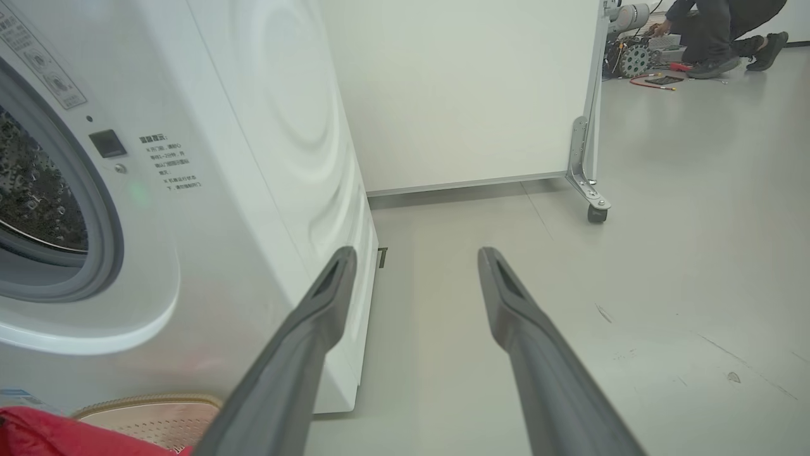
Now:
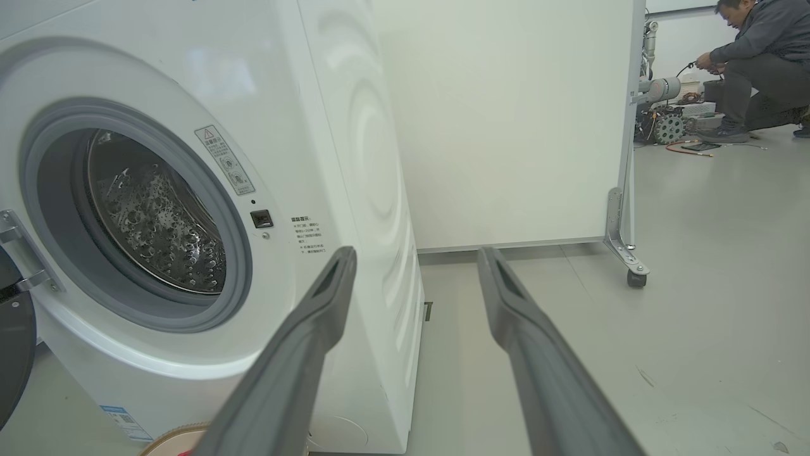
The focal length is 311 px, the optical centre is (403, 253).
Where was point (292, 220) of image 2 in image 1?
[142, 141]
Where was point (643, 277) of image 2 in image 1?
[603, 212]
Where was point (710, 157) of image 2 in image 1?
[673, 91]
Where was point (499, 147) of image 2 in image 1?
[456, 67]
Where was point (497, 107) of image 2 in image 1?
[453, 15]
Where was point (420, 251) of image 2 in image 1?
[371, 193]
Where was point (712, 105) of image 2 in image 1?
[677, 37]
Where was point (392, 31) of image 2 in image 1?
out of view
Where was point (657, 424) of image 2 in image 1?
[613, 362]
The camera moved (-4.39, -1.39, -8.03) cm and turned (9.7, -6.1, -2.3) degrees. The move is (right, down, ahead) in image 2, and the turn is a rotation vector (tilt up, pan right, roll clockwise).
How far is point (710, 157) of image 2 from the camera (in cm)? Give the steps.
Match in image 1: (673, 91)
Lens distortion: too large to triangulate
Estimated depth ≈ 170.9 cm
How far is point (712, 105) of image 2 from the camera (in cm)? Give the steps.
Match in image 1: (677, 37)
Lens distortion: too large to triangulate
Estimated depth ≈ 224.0 cm
